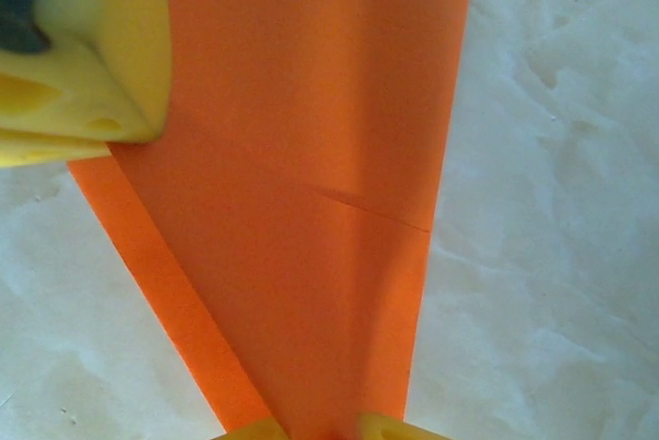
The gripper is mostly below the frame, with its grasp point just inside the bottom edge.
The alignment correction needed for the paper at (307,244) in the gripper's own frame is 6 millimetres left and 31 millimetres up.
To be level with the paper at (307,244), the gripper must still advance 32 millimetres.
